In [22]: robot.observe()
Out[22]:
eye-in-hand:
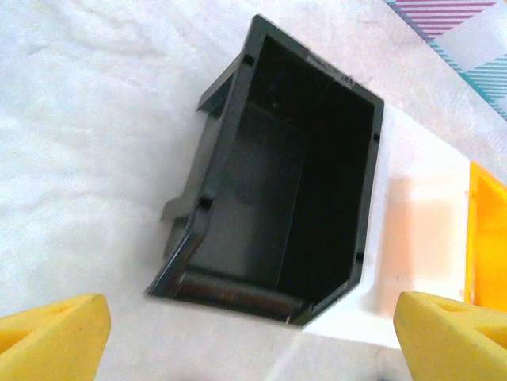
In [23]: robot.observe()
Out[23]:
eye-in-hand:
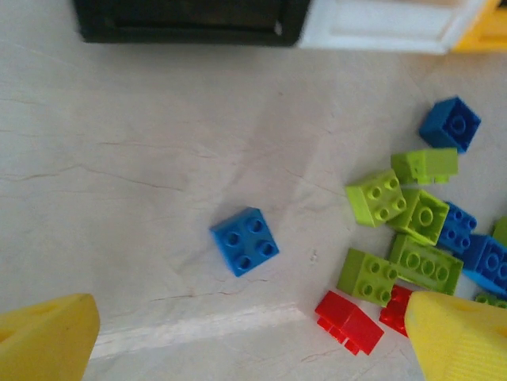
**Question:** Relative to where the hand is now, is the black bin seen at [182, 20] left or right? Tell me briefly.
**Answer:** Left, as far as I can tell.

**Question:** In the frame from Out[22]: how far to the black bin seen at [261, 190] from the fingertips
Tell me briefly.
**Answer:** 175 millimetres.

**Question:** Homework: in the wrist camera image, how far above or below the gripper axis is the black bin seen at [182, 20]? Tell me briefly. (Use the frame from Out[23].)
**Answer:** Around 82 millimetres up, I think.

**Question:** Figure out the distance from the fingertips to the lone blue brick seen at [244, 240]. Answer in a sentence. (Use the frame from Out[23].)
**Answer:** It measures 93 millimetres.

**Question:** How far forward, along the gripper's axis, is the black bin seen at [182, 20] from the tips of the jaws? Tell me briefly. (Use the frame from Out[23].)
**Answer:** About 114 millimetres, forward only.

